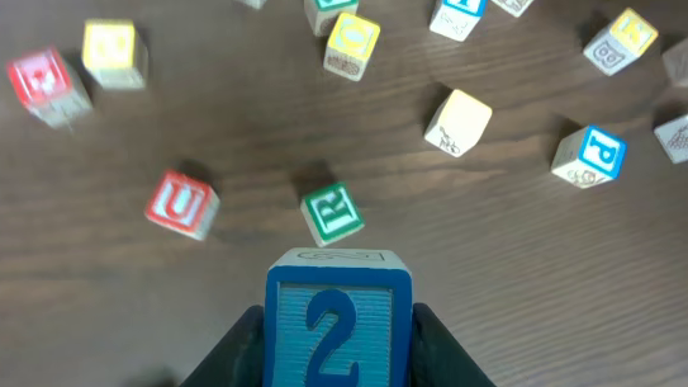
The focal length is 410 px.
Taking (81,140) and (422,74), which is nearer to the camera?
(81,140)

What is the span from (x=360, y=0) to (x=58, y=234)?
26.9 centimetres

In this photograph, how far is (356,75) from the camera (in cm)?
29.4

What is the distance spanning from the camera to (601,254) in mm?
301

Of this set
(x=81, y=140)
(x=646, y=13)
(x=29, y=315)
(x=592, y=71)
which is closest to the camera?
(x=29, y=315)

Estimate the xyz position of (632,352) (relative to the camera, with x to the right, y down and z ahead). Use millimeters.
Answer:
(197, 108, 288)

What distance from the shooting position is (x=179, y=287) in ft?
0.832

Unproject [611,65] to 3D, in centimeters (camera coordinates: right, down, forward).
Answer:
(21.0, -10.1, 32.8)

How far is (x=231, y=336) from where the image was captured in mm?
77

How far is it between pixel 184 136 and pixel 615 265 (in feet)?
1.038

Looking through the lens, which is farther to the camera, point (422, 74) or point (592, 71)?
point (592, 71)

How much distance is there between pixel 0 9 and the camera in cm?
27.4

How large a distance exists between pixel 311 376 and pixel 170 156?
0.227 meters

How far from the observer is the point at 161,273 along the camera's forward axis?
0.254 meters

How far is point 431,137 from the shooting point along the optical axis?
0.959 ft

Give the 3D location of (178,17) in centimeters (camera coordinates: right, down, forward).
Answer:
(-12.1, -12.9, 29.2)

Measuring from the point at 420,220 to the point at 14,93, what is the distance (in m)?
0.287

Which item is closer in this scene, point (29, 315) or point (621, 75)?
point (29, 315)

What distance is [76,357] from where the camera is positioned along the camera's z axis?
236 mm

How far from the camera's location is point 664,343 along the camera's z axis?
0.293 meters

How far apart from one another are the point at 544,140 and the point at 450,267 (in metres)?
0.124

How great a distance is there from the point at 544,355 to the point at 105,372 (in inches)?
10.86

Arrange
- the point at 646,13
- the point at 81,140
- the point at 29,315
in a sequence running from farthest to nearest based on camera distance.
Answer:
1. the point at 646,13
2. the point at 81,140
3. the point at 29,315
